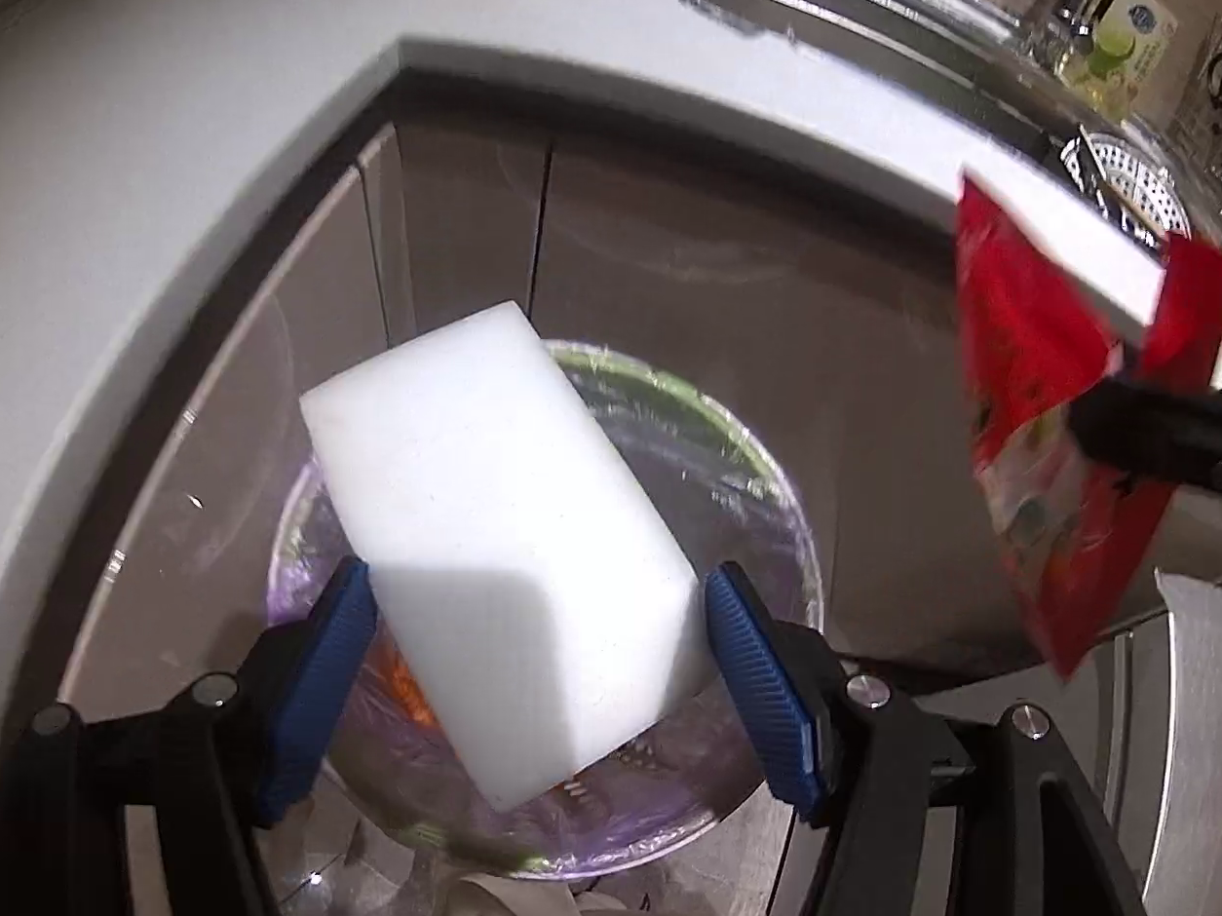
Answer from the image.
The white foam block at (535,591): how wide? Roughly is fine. 6 centimeters
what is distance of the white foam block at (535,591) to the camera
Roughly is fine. 11 centimeters
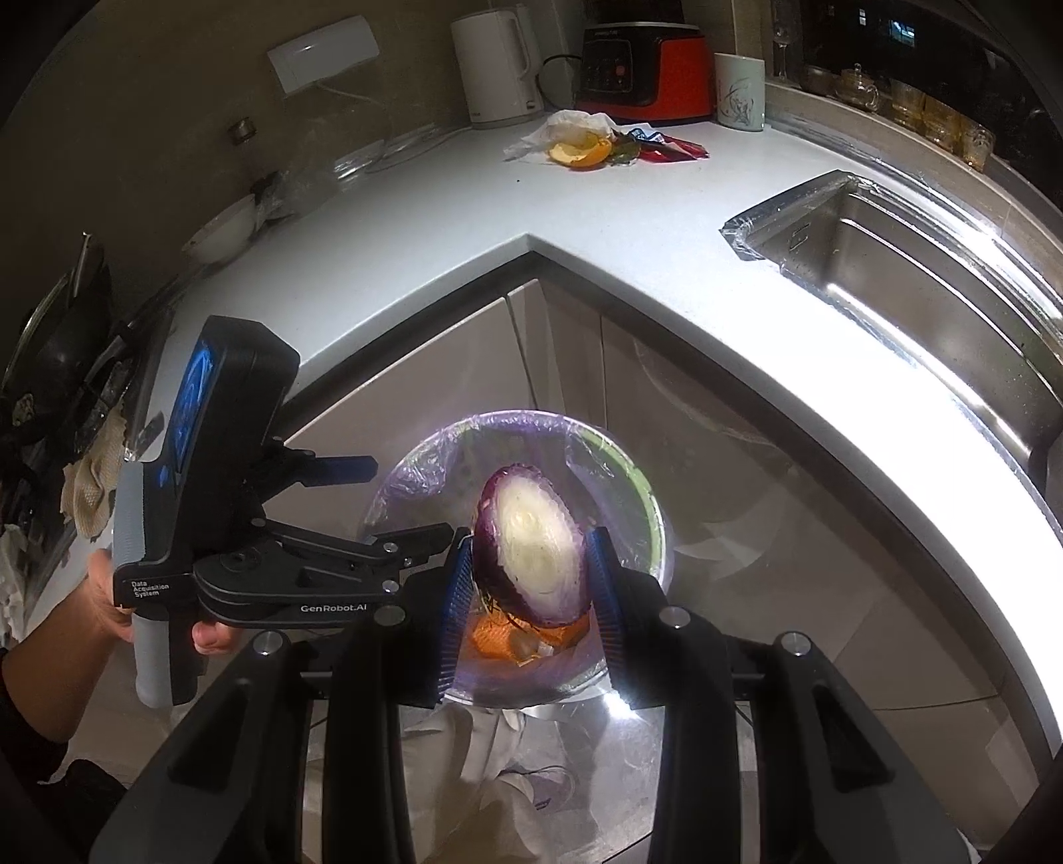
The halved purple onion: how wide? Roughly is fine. 3 centimeters
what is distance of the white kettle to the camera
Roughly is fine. 57 centimeters
